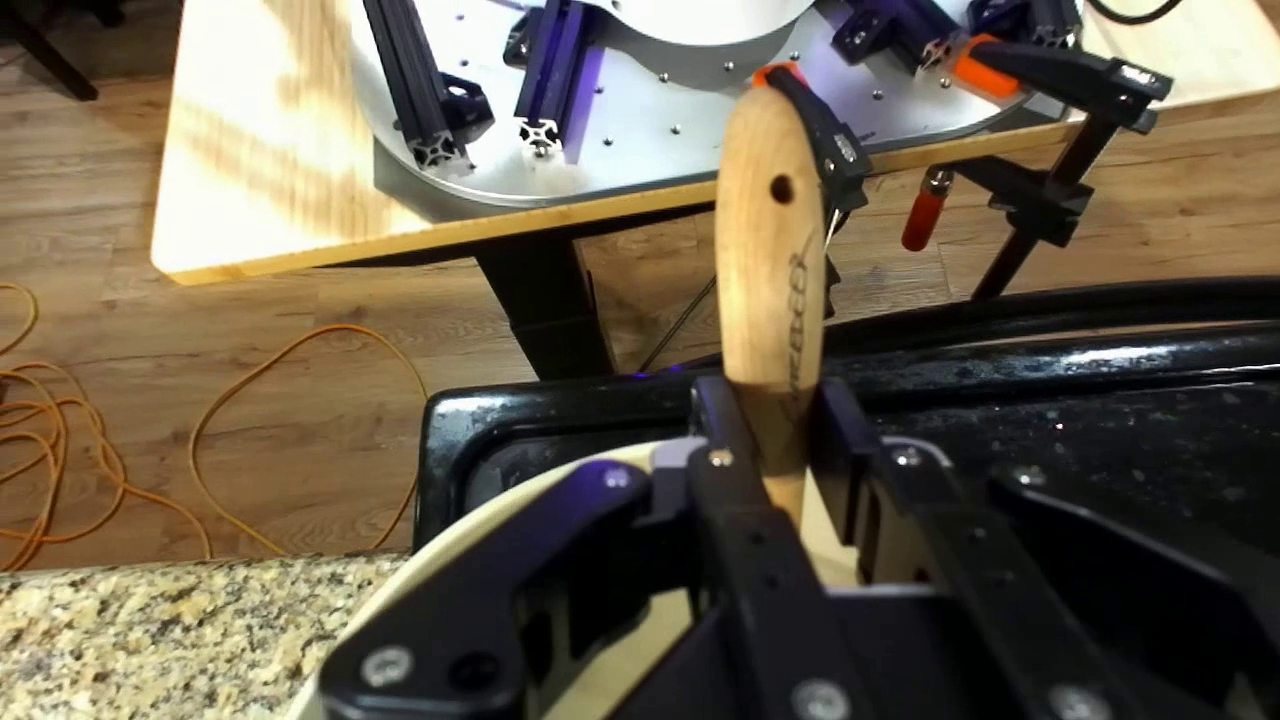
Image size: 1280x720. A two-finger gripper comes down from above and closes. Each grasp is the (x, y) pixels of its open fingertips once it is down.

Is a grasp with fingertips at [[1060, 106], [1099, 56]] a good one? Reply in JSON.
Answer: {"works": true}

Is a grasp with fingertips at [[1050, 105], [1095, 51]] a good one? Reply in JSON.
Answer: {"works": true}

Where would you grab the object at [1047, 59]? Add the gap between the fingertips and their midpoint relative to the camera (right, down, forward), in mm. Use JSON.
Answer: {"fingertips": [[1052, 118], [1114, 49]], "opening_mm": 61, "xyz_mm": [239, -151, 399]}

